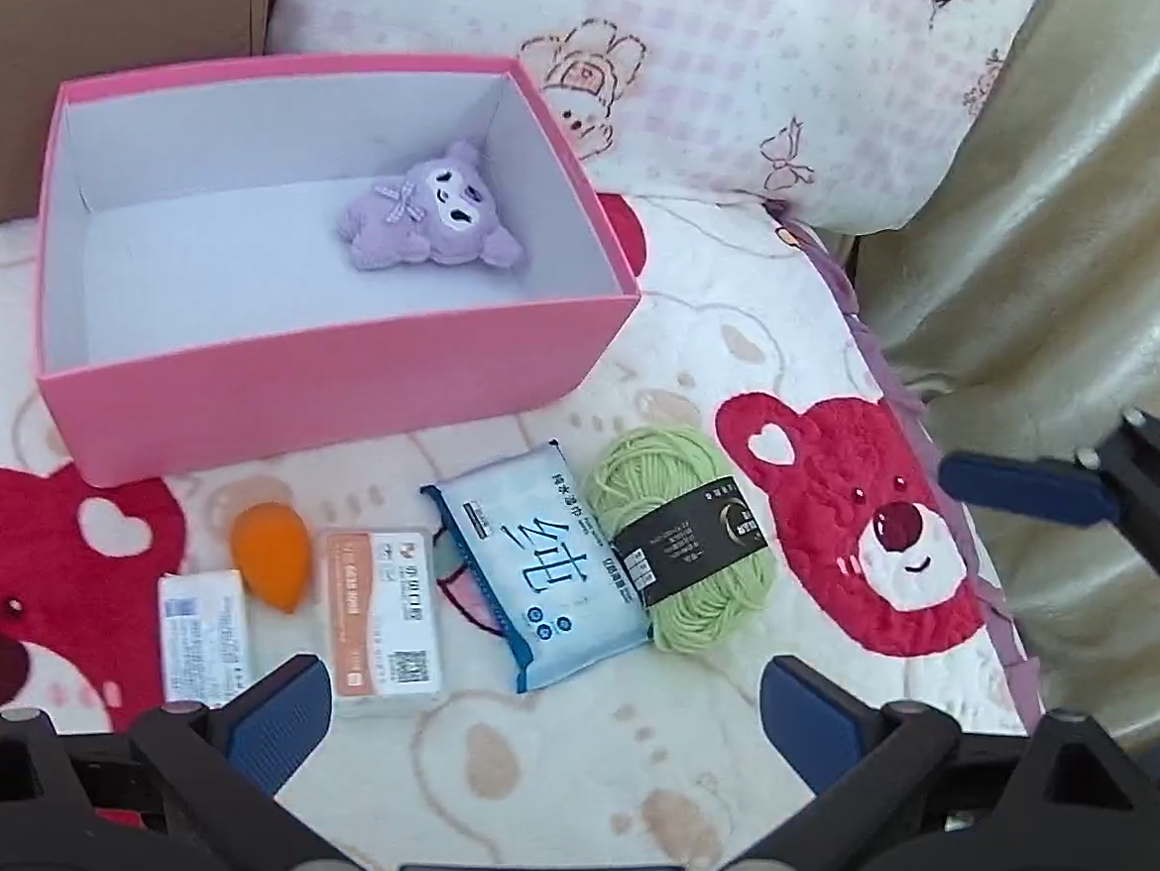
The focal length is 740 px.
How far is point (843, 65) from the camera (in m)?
0.48
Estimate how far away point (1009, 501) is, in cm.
18.9
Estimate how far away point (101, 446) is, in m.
0.30
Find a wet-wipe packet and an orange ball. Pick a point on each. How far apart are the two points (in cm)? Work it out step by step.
Wet-wipe packet: at (567, 607), depth ≈ 37.2 cm
Orange ball: at (270, 545), depth ≈ 33.4 cm
Offset in the image plane ≈ 14.5 cm
Depth offset = 37.2 - 33.4 = 3.8 cm
Straight-line distance = sqrt(offset in the image plane^2 + depth offset^2) = sqrt(14.5^2 + 3.8^2) = 15.0 cm
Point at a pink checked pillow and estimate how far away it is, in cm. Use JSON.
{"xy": [804, 43], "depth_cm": 46.7}
